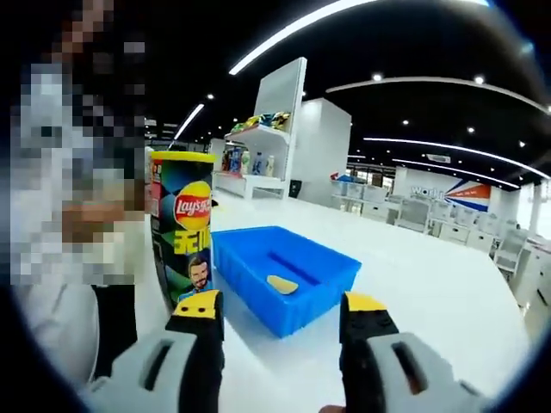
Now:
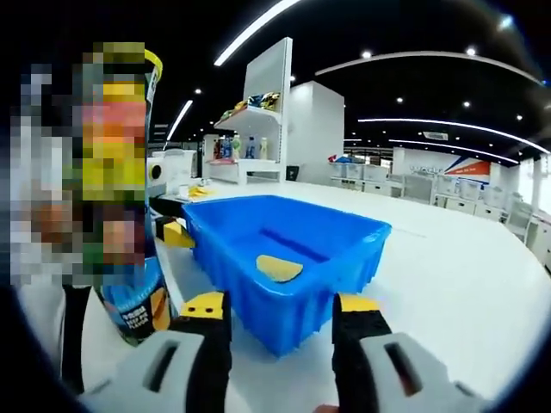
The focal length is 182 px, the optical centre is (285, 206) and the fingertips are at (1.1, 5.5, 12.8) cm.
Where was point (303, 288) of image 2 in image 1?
[299, 300]
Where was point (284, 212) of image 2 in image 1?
[287, 242]
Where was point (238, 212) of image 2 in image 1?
[253, 240]
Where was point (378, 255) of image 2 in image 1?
[351, 285]
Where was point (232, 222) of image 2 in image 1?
[248, 246]
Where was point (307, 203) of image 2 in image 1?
[305, 239]
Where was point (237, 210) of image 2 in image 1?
[251, 238]
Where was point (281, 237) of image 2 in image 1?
[283, 260]
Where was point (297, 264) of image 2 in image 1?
[294, 283]
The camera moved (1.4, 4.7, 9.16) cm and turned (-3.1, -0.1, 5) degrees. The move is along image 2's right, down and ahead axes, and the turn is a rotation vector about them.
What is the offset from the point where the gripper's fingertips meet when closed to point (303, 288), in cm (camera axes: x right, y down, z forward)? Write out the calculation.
Match in image 1: (299, 300)
Lens distortion: small
With the camera's turn undone = (299, 300) rotated by (3.1, 0.1, -5) degrees = (306, 286)
Shift in x = 306 - 303 = 3 px, too small to triangulate
Estimated depth ≈ 8.3 cm
Right of the camera ≈ 0.9 cm
Down from the camera ≈ 4.0 cm
From the fingertips = (right, down, depth) - fingertips = (0.9, 4.0, 8.3) - (1.1, 5.5, 12.8) = (-0.2, -1.5, -4.5) cm
Would the fingertips close on that exact spot? maybe
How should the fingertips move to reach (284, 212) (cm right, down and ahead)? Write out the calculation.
Match in image 1: (287, 242)
Lens distortion: too large to triangulate
Estimated depth ≈ 30.2 cm
Right of the camera = (x - centre x) * depth / focal length = (284 - 285) * 30.2 / 182 = -0.2 cm
Down from the camera = (y - centre y) * depth / focal length = (212 - 206) * 30.2 / 182 = 1.0 cm
From the fingertips = (right, down, depth) - fingertips = (-0.2, 1.0, 30.2) - (1.1, 5.5, 12.8) = (-1.3, -4.5, 17.4) cm
Would the fingertips close on that exact spot? no
